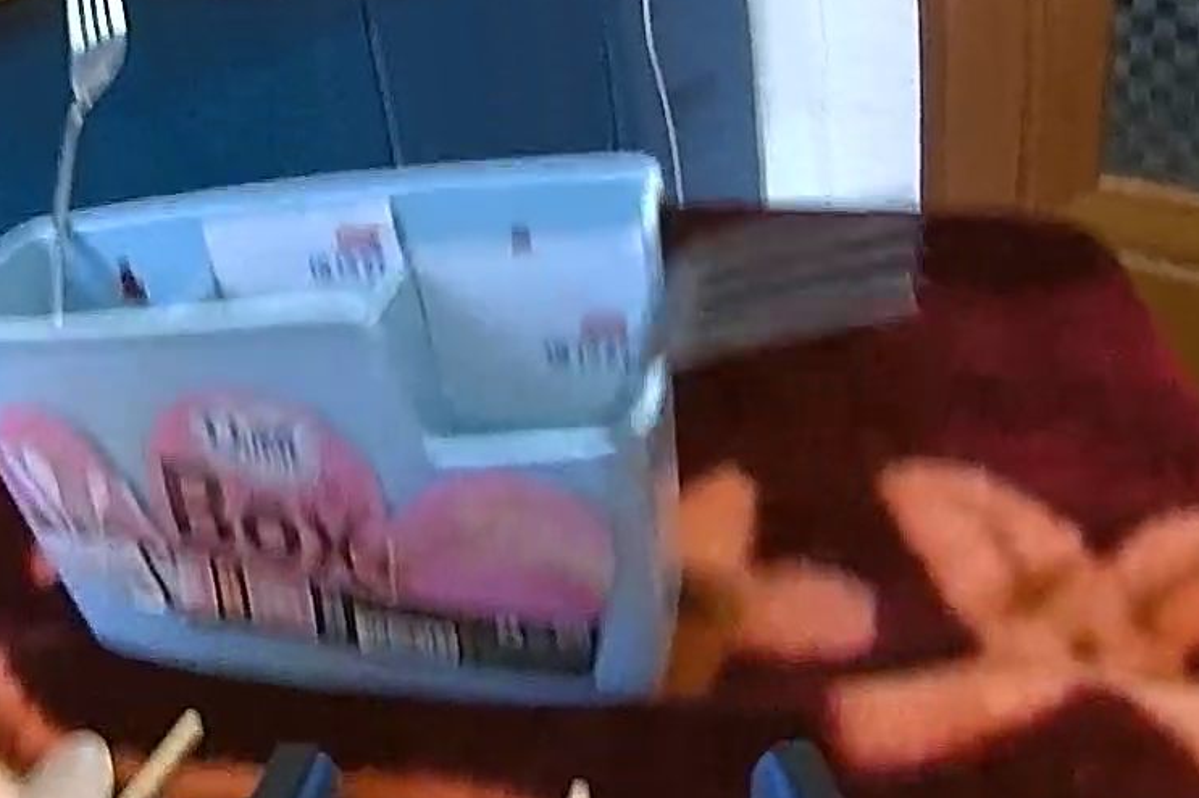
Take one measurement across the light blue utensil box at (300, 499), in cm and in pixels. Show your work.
True size ≈ 13.3 cm
Opposite edges: (286, 183), (309, 684)
Apparent size = √((309 - 286)² + (684 - 183)²) = 502 px
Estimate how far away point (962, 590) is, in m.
0.26
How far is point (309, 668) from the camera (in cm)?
26.1
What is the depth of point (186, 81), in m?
0.79
